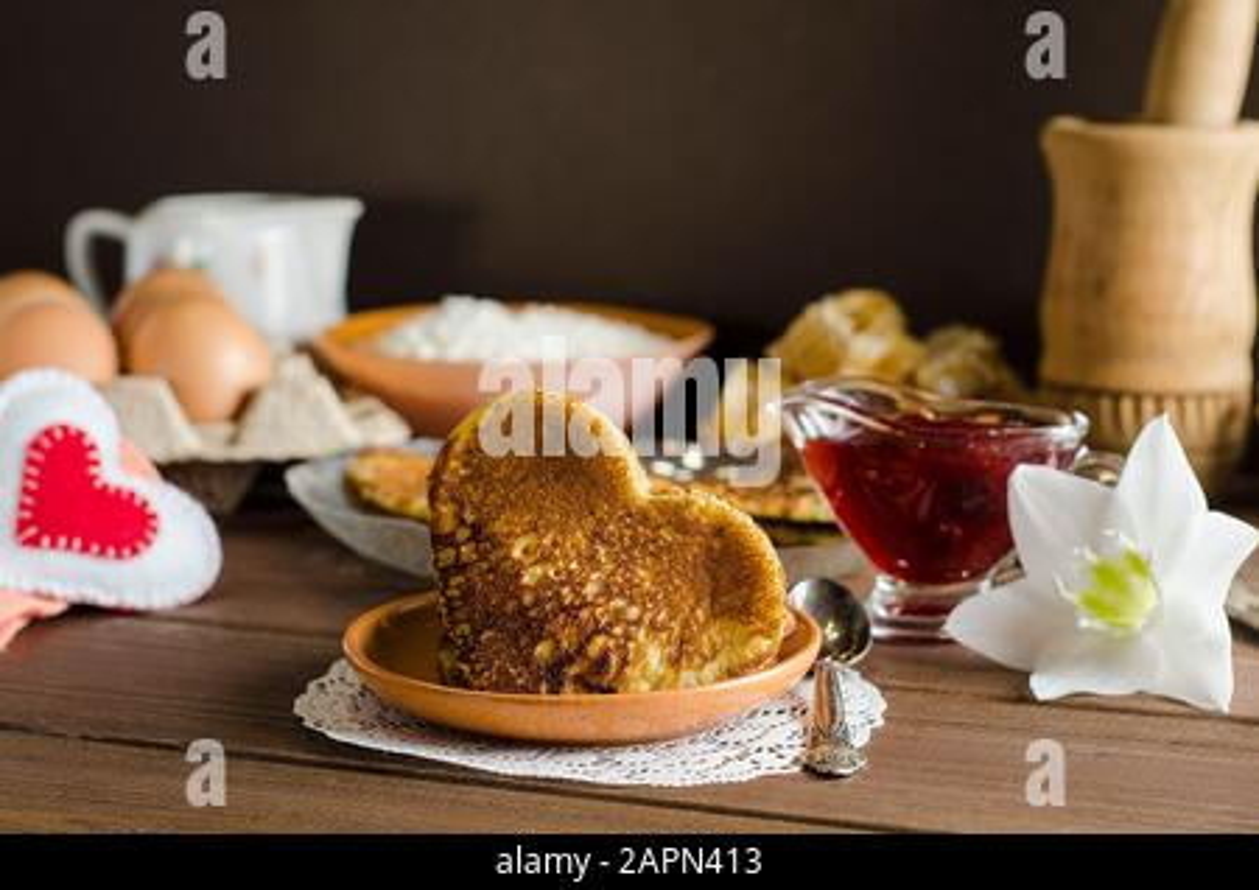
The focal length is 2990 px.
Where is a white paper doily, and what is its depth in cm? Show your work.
Position in the image: (625, 768)
Opposite edges: (295, 712), (865, 740)
Size in the image = √((865 - 295)² + (740 - 712)²) = 571 px
Physical size ≈ 17.8 cm
Distance = focal length × physical size / size in the image = 2990 × 17.8 / 571 = 93.2 cm
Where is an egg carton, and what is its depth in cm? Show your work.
Position in the image: (255, 432)
Opposite edges: (124, 435), (404, 421)
Size in the image = √((404 - 124)² + (435 - 421)²) = 280 px
Physical size ≈ 11.6 cm
Distance = focal length × physical size / size in the image = 2990 × 11.6 / 280 = 123.9 cm
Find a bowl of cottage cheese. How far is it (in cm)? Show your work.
Position in the image: (510, 354)
Opposite edges: (317, 356), (709, 342)
Size in the image = √((709 - 317)² + (356 - 342)²) = 392 px
Physical size ≈ 17.6 cm
Distance = focal length × physical size / size in the image = 2990 × 17.6 / 392 = 134.2 cm
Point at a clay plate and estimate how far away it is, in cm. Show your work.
Position in the image: (549, 717)
Opposite edges: (359, 673), (784, 689)
Size in the image = √((784 - 359)² + (689 - 673)²) = 425 px
Physical size ≈ 13.1 cm
Distance = focal length × physical size / size in the image = 2990 × 13.1 / 425 = 92.2 cm
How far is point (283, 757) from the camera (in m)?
0.93
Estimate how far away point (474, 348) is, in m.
1.34
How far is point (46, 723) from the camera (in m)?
0.96
